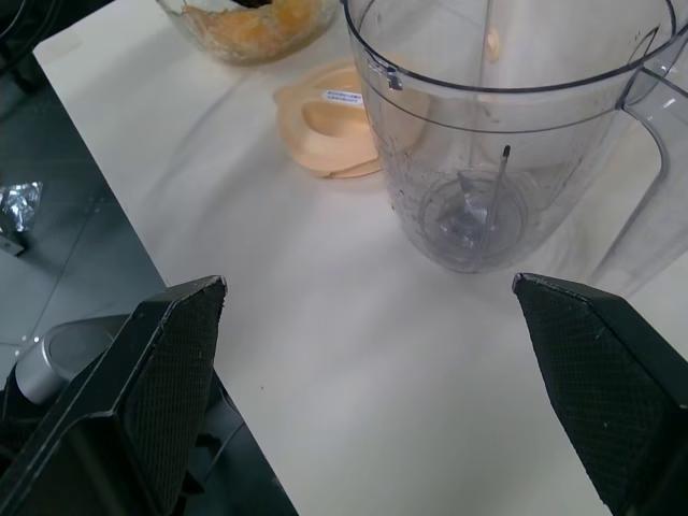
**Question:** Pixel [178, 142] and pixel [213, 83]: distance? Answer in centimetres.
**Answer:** Around 8.3 cm.

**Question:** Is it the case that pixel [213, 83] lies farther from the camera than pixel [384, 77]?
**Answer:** Yes.

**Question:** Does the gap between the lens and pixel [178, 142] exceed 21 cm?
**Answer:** Yes.

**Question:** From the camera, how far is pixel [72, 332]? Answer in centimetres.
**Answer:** Around 41.2 cm.

